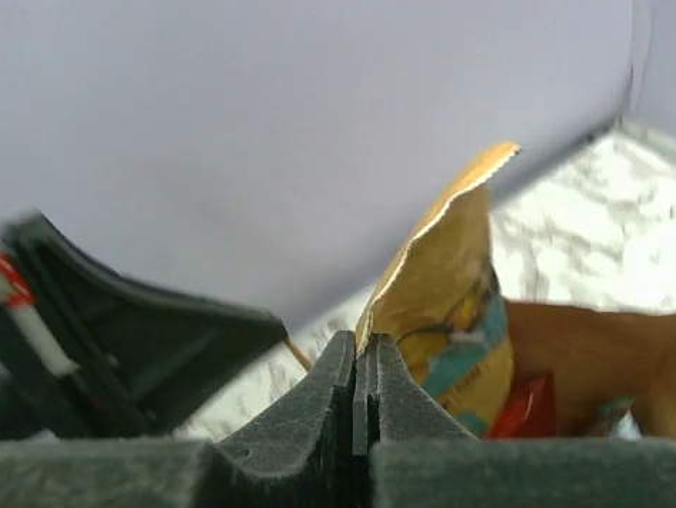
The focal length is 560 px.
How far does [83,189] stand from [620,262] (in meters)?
0.563

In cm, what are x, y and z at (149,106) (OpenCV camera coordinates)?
(-15.8, -12.4, 49.2)

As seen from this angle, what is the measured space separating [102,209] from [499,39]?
0.449 m

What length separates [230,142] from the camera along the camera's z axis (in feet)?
1.786

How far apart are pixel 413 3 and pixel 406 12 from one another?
0.011 m

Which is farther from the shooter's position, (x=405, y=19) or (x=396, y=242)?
(x=396, y=242)

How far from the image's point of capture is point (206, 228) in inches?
23.05

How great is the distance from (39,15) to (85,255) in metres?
0.275

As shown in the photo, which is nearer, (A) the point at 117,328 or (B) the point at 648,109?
(A) the point at 117,328

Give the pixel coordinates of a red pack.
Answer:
(526, 408)

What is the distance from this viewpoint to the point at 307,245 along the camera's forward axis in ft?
2.172

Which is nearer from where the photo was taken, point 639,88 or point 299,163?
point 299,163

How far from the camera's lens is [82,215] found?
1.699 ft

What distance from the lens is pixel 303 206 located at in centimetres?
62.7

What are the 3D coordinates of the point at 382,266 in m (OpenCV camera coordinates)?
(0.059, 0.017, 0.743)

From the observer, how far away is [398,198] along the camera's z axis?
2.253ft

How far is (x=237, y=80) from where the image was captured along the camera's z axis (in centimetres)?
51.4

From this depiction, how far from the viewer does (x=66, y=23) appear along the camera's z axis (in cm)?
43.0
